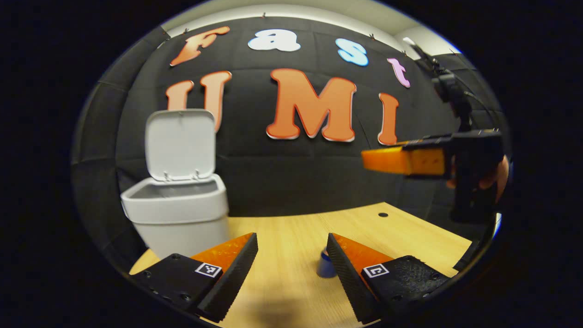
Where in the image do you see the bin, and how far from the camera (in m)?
(178,215), 0.197 m

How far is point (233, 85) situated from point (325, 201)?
2.289 feet

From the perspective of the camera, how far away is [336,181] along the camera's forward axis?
639mm

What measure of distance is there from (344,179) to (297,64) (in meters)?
0.62

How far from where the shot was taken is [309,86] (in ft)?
1.66

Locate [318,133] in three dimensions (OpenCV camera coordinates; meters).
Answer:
(0.107, -0.137, 0.560)

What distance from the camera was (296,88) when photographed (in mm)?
502

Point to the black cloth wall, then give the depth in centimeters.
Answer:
[297, 178], 60.0 centimeters

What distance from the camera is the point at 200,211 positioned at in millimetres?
221

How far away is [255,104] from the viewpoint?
1.625ft

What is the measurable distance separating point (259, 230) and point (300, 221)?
7.70 inches

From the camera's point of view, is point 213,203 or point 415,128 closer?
point 213,203

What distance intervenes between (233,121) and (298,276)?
0.61 meters

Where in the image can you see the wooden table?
[292,284]

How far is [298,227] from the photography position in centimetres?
58.8

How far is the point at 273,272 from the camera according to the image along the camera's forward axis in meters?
0.31

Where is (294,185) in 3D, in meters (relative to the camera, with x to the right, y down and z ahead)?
(0.012, 0.099, 0.608)

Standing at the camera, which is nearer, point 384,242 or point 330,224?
point 384,242

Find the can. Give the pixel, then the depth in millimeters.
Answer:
[325, 265], 262 millimeters

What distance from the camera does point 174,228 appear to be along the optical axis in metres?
0.20
